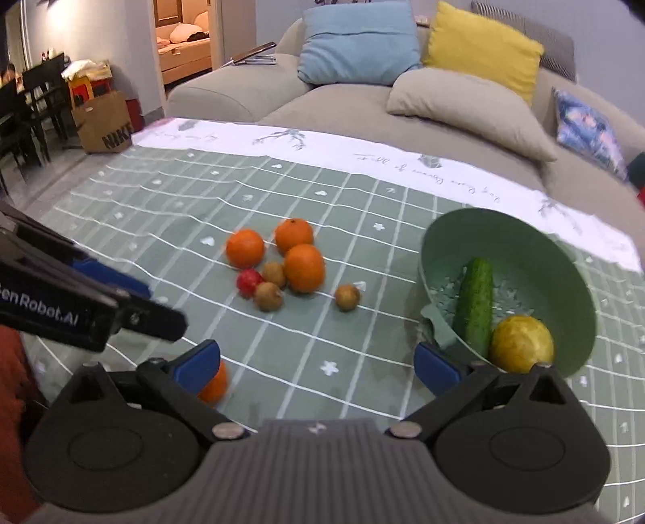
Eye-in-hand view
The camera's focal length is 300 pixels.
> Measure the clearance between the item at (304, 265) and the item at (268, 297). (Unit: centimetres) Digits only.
1.2
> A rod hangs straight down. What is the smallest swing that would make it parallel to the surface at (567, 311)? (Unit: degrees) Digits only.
11
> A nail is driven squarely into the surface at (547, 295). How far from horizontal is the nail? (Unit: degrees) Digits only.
15
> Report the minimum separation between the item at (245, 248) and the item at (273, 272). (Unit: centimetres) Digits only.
1.9
